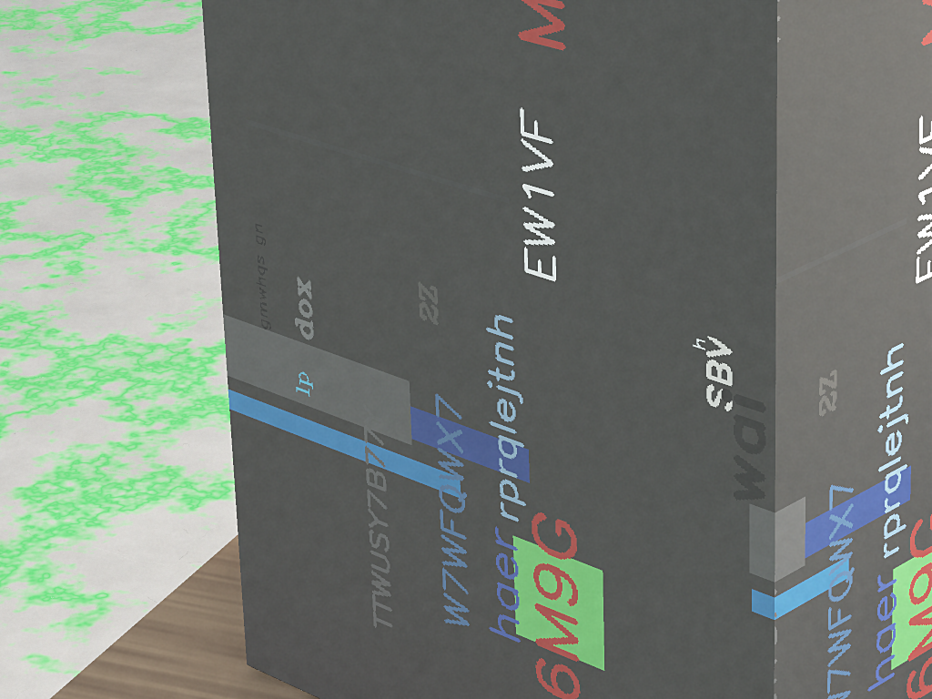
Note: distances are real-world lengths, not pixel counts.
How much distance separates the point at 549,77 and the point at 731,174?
0.049 m

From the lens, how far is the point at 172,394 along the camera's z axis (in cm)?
248.6

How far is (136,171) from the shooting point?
2.954 metres

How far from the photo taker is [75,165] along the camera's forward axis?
297.6cm

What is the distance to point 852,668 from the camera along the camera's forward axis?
69.6 cm

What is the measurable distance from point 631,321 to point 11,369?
191.0 cm

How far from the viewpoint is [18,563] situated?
222.9cm

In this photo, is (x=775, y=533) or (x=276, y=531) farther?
(x=276, y=531)

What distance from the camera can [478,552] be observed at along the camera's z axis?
72.9cm

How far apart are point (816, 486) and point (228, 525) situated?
5.331 feet

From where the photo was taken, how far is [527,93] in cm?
67.2

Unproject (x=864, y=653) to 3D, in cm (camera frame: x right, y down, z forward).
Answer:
(8.6, 6.5, 69.7)

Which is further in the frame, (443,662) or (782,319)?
(443,662)

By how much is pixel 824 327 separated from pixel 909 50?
0.058 metres

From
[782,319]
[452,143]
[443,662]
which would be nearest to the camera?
[782,319]

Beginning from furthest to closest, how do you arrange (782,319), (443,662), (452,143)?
(443,662), (452,143), (782,319)

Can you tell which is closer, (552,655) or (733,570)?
(733,570)

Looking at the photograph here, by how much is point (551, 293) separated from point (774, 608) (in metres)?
0.082

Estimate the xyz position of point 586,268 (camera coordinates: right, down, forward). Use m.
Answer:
(0.025, -0.017, 0.676)

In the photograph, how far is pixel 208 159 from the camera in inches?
117.22

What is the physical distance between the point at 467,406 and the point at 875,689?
0.356 feet

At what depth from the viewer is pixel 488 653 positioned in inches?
29.03

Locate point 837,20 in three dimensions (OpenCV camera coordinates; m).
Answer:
(0.073, -0.064, 0.633)
